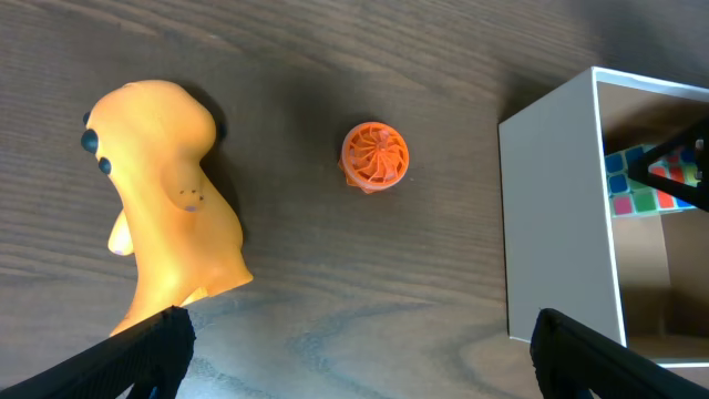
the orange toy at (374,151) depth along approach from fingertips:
0.184 metres
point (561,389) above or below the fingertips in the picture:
Below
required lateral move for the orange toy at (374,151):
Right
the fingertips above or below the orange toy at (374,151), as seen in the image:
Below
